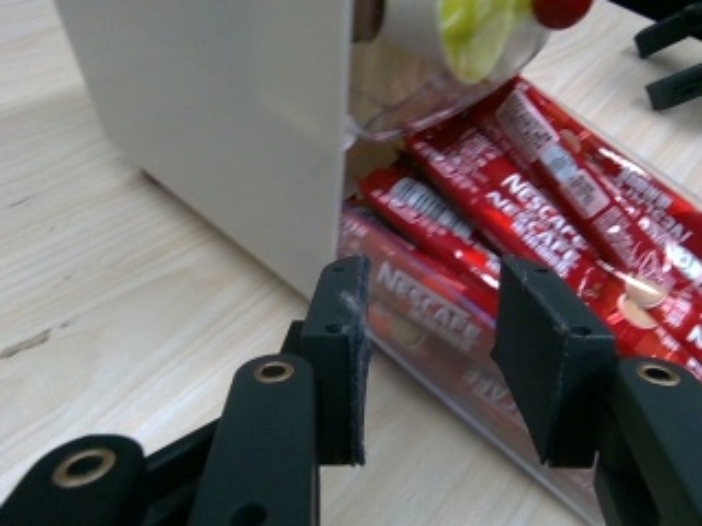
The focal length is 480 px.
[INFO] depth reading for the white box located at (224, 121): 6.4in.
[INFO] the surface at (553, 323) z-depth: 2.9in.
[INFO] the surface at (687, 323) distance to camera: 6.0in.
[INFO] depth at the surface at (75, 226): 9.5in.
